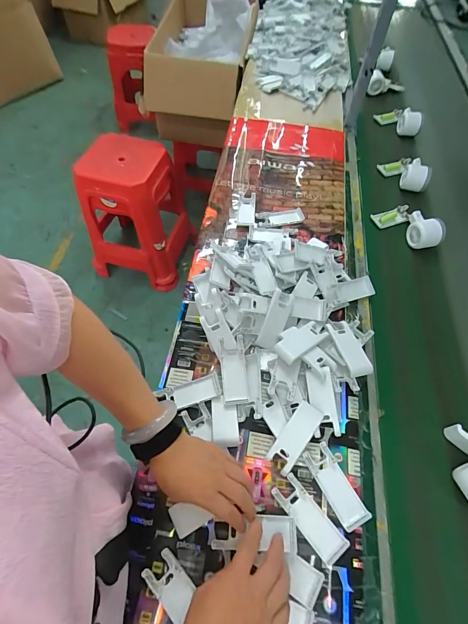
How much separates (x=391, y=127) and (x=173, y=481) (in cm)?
104.7

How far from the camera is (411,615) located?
616 mm

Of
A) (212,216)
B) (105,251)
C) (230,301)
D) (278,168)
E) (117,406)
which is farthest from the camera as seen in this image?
(105,251)

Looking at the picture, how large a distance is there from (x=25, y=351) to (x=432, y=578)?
0.82 meters

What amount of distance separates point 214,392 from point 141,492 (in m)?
0.17

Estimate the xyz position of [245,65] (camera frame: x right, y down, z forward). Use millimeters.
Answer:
(39, -822, 1090)

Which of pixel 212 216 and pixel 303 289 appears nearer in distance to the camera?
pixel 303 289

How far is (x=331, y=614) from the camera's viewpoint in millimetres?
383

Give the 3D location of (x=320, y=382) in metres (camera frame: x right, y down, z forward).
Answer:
(0.131, 0.107, 0.496)

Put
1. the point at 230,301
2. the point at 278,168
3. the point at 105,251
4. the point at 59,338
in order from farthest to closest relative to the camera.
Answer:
1. the point at 105,251
2. the point at 278,168
3. the point at 230,301
4. the point at 59,338

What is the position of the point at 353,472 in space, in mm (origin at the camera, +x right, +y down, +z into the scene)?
(170, 229, 466)

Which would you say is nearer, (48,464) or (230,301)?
(48,464)

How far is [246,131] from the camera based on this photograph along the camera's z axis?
0.90 m

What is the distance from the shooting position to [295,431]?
473 mm

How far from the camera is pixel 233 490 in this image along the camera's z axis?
1.293 feet

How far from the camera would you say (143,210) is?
1194 millimetres

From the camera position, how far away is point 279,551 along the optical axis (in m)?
0.38

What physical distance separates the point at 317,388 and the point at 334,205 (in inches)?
17.92

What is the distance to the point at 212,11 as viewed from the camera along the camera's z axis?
3.690 feet

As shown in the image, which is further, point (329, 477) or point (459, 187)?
point (459, 187)

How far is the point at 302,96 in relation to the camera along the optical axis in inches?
37.72

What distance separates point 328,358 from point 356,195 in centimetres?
45.0

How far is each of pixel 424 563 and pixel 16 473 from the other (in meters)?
0.80
